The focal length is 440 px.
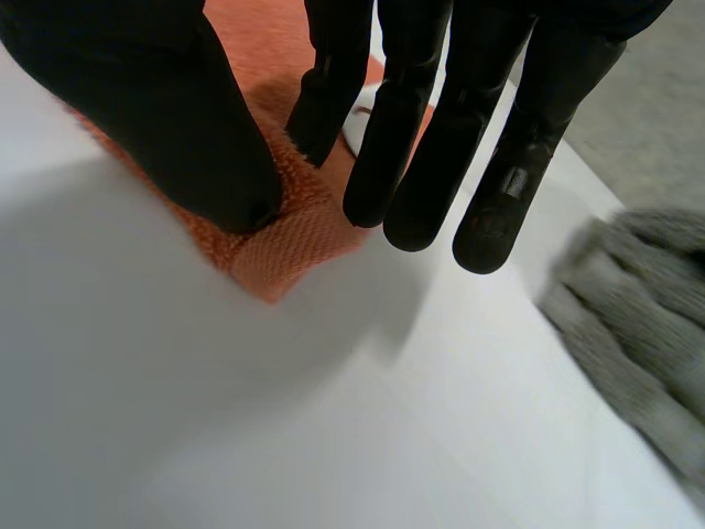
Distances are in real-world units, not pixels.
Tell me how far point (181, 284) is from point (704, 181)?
2.075ft

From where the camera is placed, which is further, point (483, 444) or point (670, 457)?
point (670, 457)

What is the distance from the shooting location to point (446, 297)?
0.592 feet

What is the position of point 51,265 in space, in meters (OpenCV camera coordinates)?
(-0.065, 0.001, 0.095)

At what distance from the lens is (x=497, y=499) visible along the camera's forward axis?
0.134 metres

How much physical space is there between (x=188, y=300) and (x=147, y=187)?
0.118 ft

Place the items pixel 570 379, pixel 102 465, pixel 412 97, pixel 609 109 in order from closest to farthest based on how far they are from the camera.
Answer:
pixel 102 465, pixel 412 97, pixel 570 379, pixel 609 109

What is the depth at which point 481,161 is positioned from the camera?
291mm

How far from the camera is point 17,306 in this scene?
3.40 inches

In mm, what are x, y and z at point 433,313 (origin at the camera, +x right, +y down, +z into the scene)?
(33, 20, 169)

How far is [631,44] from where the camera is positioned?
1.630 ft

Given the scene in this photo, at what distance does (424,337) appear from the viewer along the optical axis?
0.157 metres

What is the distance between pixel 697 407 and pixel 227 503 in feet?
0.765

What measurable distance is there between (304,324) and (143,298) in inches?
1.76

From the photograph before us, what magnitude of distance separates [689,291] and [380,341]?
0.524 feet

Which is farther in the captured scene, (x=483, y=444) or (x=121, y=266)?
(x=483, y=444)

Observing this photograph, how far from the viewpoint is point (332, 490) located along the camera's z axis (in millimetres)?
104

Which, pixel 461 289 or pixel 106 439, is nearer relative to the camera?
pixel 106 439

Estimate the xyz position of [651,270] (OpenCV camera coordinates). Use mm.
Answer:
(144, 5, 204)

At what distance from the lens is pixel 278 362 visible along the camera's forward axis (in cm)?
11.6

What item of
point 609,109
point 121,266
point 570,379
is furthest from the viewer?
point 609,109

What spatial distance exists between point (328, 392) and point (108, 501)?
0.057 m

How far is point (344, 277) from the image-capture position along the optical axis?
15.0 cm
